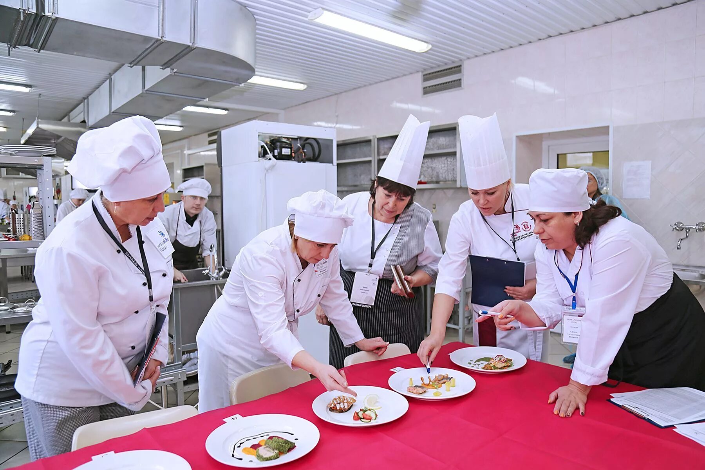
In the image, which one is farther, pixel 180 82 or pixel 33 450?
pixel 180 82

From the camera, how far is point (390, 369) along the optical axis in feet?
6.17

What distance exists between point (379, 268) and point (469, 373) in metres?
0.76

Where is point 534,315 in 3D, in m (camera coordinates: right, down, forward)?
(0.75, 0.33, 1.96)

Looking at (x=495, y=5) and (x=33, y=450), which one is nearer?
(x=33, y=450)

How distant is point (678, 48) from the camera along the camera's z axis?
3.90m

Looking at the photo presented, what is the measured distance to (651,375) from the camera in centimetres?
169

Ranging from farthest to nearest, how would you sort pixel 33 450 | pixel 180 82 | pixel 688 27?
pixel 180 82 > pixel 688 27 > pixel 33 450

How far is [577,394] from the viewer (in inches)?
59.7

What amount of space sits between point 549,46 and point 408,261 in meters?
3.47

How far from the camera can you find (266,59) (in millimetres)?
5504

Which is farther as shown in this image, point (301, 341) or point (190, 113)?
point (190, 113)

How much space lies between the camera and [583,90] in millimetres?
4492

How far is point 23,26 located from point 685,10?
5.08 m

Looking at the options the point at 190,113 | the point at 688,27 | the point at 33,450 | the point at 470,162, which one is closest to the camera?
the point at 33,450

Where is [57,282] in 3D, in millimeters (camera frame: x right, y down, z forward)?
(-883, 143, 1412)

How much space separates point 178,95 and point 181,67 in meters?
1.02

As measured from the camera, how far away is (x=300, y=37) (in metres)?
4.74

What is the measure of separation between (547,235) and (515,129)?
12.0ft

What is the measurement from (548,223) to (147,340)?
152cm

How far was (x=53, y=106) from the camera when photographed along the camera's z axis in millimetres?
8125

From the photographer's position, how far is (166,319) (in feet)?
5.95

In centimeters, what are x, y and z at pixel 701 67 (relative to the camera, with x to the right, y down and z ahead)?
(281, -135, 379)
